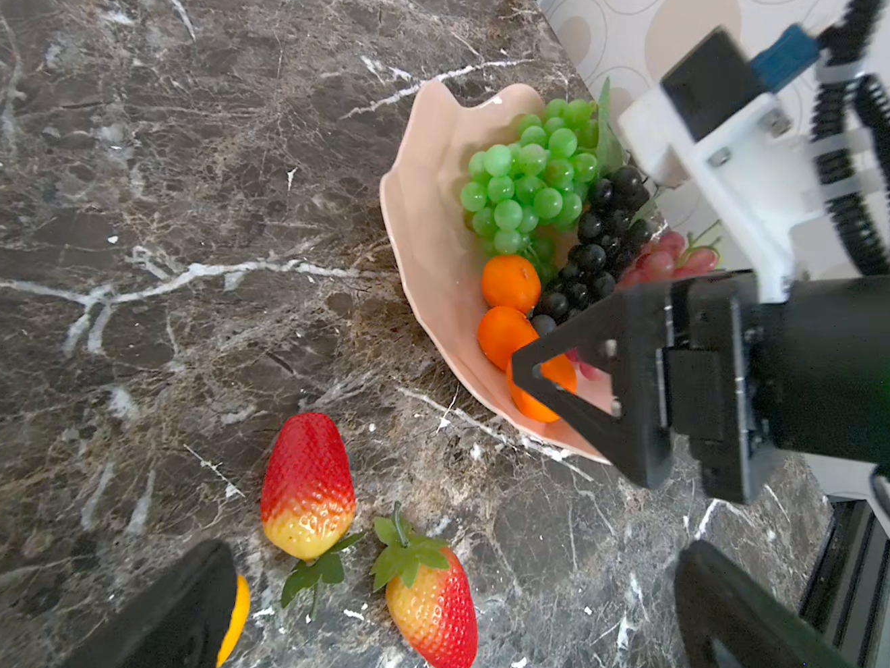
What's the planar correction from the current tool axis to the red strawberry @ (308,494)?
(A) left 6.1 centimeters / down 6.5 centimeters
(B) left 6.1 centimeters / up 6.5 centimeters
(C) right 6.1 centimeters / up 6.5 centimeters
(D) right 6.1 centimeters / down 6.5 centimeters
(A)
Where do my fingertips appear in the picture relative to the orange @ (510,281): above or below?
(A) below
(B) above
(A)
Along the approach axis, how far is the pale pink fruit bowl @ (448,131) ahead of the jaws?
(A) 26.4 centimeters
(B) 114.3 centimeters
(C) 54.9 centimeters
(A)
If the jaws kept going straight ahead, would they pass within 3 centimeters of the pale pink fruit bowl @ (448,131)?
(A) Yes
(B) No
(B)
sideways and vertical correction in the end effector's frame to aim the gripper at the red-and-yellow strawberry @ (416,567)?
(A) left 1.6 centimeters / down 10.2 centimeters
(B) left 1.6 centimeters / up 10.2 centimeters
(A)
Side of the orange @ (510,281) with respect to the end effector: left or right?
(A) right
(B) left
(A)
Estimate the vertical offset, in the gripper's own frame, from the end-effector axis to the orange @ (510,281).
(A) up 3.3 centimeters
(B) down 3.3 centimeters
(B)
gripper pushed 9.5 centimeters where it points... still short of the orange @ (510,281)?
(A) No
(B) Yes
(B)
